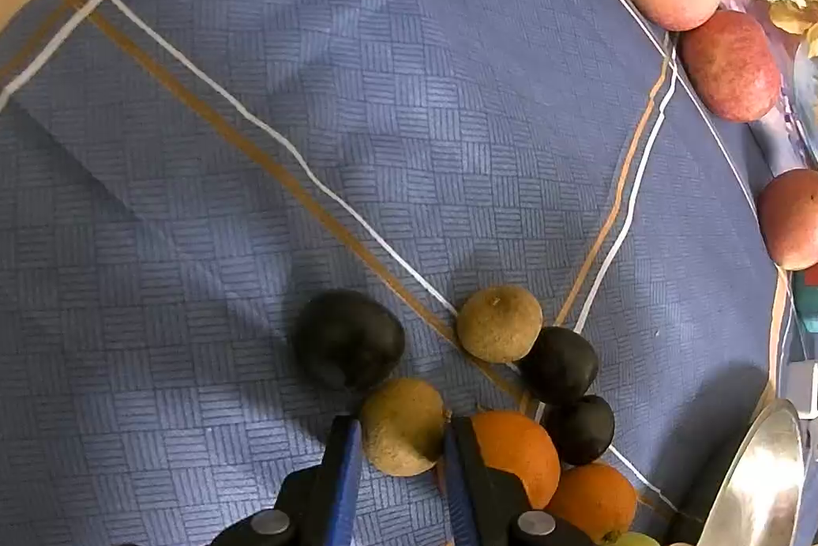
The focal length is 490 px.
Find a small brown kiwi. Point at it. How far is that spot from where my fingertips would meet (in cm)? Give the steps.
Where the fingertips would meet: pixel (394, 427), depth ≈ 13.1 cm
Small brown kiwi: pixel (499, 321), depth ≈ 13.8 cm
Forward = object depth - fingertip depth = 13.8 - 13.1 = 0.7 cm
Right of the fingertips ≈ 3.1 cm
Down from the fingertips ≈ -2.9 cm
Distance = sqrt(forward^2 + right^2 + down^2) = sqrt(0.7^2 + 3.1^2 + (-2.9)^2) = 4.3 cm
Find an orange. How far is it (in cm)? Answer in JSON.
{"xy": [516, 446], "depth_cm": 12.6}
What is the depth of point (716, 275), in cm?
23.6
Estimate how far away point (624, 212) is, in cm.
19.5
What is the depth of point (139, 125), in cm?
10.9
